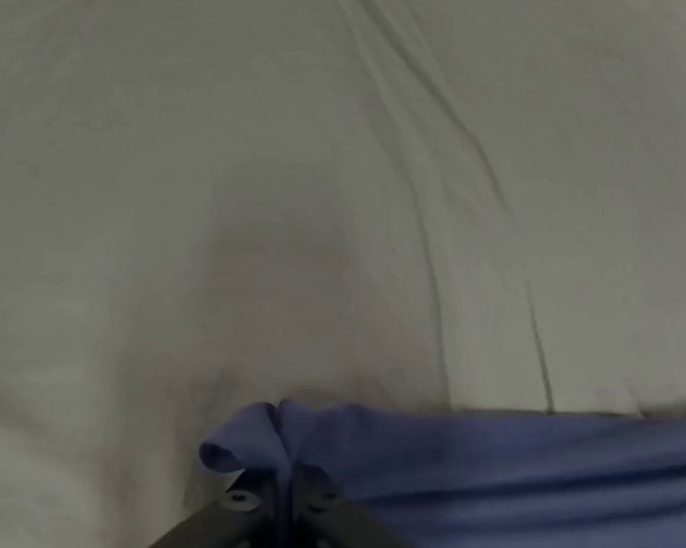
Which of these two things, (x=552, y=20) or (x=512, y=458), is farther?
(x=552, y=20)

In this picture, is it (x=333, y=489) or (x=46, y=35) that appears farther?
(x=46, y=35)

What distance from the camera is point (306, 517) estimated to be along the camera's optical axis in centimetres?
8.0

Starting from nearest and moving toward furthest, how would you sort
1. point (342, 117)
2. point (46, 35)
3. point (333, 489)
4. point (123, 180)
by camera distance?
1. point (333, 489)
2. point (123, 180)
3. point (342, 117)
4. point (46, 35)

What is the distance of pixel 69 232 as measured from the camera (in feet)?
0.46

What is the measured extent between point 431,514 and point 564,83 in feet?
0.72

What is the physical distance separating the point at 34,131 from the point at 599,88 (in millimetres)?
300

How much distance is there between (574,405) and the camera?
0.421ft

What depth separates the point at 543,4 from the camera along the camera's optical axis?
260 mm

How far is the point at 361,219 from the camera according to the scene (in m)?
0.15

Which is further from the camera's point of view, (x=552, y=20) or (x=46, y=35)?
(x=552, y=20)

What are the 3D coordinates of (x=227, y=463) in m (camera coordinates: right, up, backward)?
(-0.031, -0.052, -0.109)

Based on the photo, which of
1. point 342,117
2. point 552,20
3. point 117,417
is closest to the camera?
point 117,417

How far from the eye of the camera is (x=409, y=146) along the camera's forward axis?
0.17 m

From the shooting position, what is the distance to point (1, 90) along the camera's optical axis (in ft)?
0.59

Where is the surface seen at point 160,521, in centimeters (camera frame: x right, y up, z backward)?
(-4.9, -6.9, -10.1)

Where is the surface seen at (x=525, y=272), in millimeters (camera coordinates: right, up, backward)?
(65, 1, -149)

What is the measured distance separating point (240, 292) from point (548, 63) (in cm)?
21.3

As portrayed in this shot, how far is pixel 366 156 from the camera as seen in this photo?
16.7cm

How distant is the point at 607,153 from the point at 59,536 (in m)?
0.27

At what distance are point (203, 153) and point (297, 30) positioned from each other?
3.92 inches

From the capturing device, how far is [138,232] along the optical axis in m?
0.14

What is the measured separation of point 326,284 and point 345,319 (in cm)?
1.3
